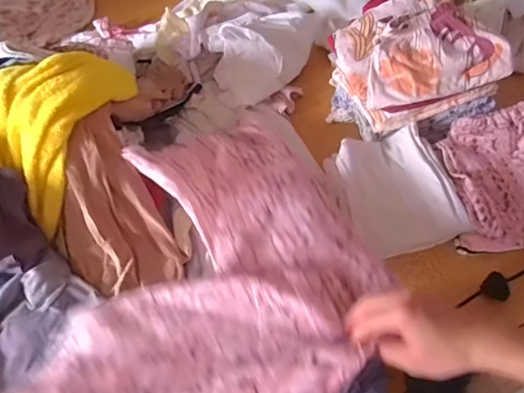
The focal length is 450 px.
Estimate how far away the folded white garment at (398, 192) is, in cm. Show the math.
Opposite edges: (350, 138), (412, 252)
Physical span ≈ 20.6 cm
Apparent span = √((412 - 350)² + (252 - 138)²) = 130 px
Distance from the camera = focal length · physical span / apparent span = 450 · 20.6 / 130 = 71.3 cm
